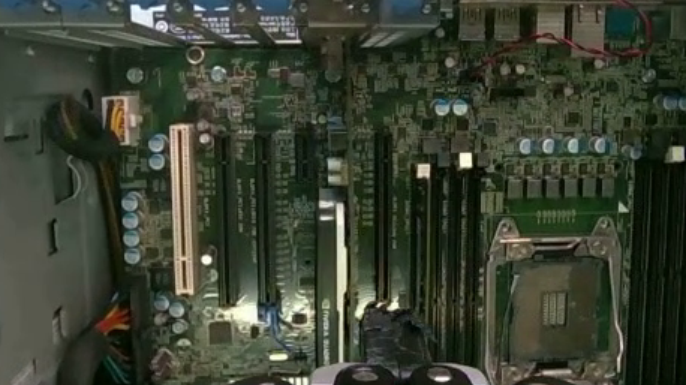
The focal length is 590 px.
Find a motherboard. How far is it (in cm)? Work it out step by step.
Location: (442, 174)
Edge pixels: (123, 210), (633, 189)
Span in the image = √((633 − 123)² + (210 − 189)²) = 510 px
Actual span ≈ 27.2 cm
Distance from the camera = focal length × actual span / span in the image = 590 × 27.2 / 510 = 31.5 cm
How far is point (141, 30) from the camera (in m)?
0.22
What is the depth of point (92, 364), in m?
0.25
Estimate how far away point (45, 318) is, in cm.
23.7
